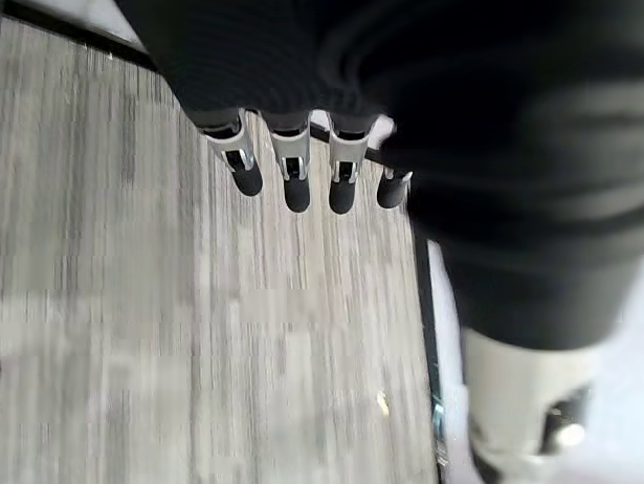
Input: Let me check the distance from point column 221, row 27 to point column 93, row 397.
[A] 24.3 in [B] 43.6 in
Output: A
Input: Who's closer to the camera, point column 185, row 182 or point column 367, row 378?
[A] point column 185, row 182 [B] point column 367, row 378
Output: A
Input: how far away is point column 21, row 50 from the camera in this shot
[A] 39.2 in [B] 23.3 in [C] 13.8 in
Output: B
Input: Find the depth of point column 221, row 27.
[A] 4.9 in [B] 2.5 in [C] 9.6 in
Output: B
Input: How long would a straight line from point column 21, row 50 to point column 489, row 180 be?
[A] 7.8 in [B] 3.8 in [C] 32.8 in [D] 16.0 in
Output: C
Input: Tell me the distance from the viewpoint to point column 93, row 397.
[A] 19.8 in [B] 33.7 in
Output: A
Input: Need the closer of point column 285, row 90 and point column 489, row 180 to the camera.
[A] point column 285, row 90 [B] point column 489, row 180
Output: B
